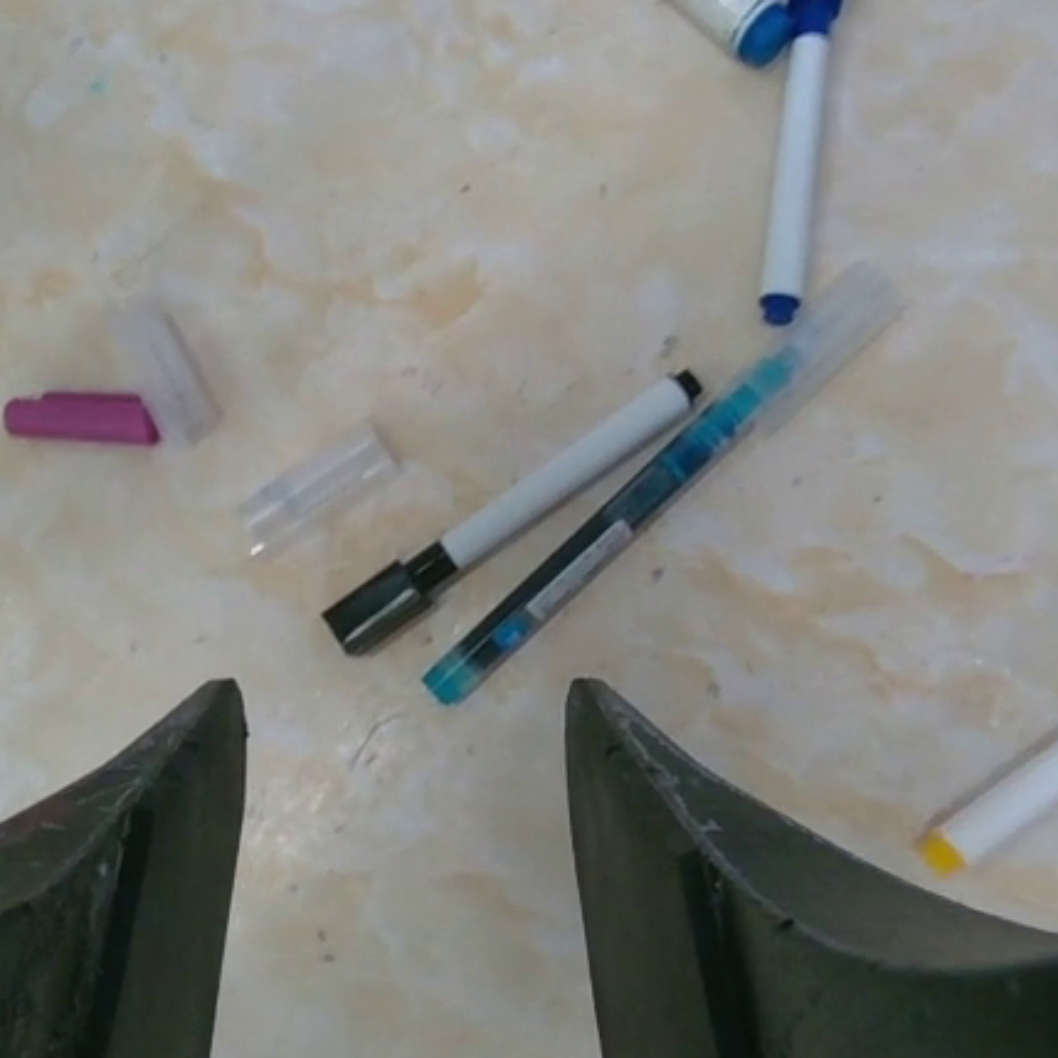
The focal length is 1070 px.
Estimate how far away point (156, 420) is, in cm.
28.2
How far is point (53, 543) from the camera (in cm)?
28.3
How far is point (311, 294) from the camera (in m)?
0.280
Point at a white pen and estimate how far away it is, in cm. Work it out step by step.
Position in the image: (393, 595)
Edge pixels: (336, 638), (700, 383)
Apparent span = sqrt((700 - 336)**2 + (638 - 383)**2) = 444 px
Physical span ~ 10.4 cm
Depth = focal length * physical span / apparent span = 1070 * 10.4 / 444 = 25.1 cm
